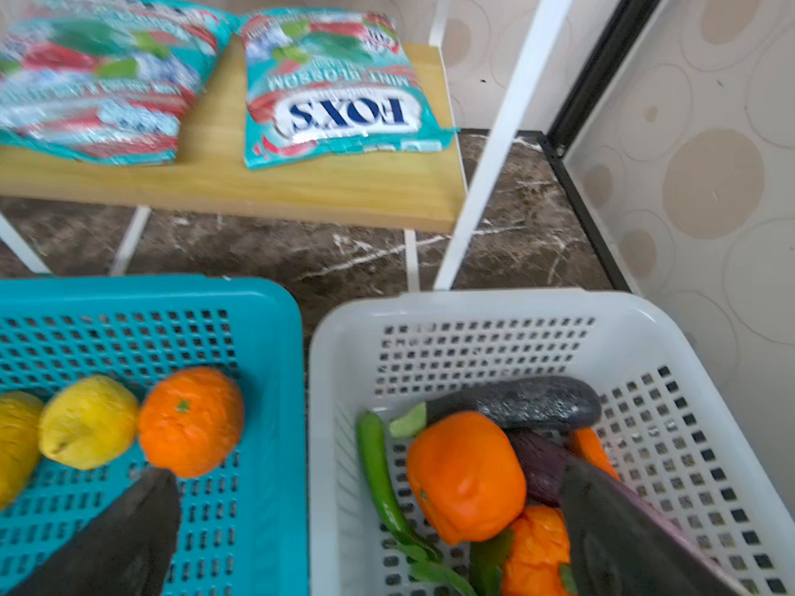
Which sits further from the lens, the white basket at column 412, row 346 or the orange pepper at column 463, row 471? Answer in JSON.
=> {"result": "white basket"}
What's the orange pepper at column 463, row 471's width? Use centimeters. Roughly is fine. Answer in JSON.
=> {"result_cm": 7}
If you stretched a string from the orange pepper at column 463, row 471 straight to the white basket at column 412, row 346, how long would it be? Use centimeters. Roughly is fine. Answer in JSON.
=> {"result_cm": 8}
